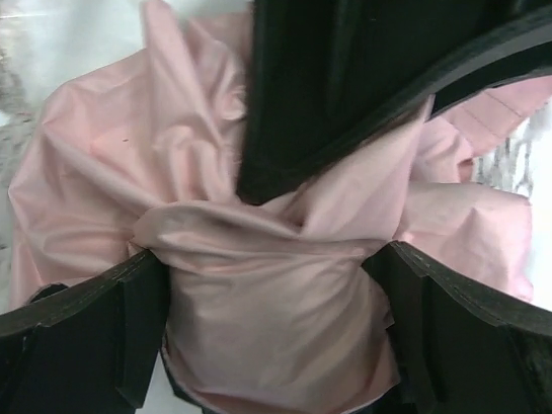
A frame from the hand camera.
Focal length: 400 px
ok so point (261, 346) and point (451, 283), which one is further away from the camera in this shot point (261, 346)
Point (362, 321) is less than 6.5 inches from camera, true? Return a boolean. true
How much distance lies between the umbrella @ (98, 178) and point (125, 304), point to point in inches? approximately 1.4 inches
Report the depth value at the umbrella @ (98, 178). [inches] approximately 4.5 inches
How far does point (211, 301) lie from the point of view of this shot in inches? approximately 4.7 inches
